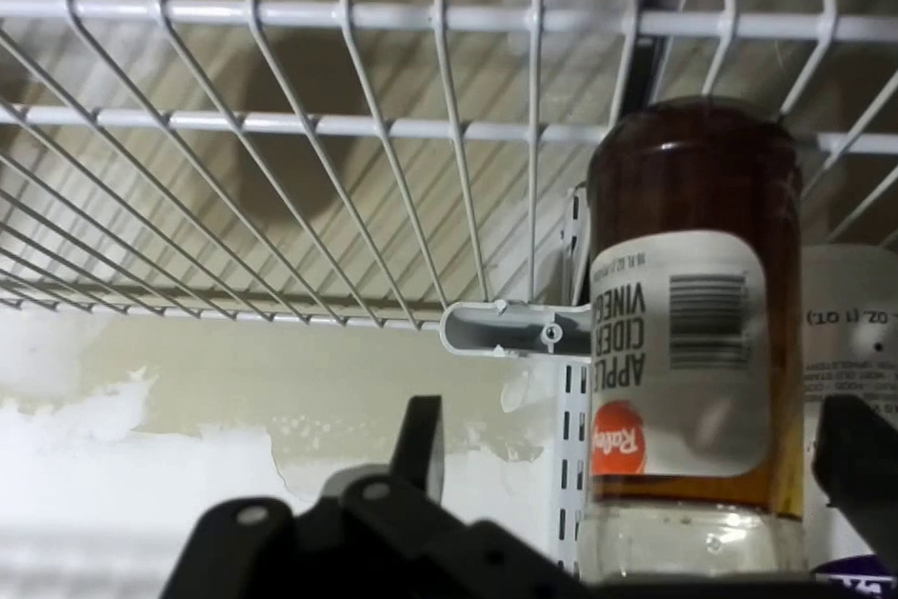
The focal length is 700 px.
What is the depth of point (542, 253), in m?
0.338
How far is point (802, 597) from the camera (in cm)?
9.2
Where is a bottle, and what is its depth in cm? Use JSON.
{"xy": [693, 509], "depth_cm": 17.1}
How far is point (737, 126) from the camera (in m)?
0.190
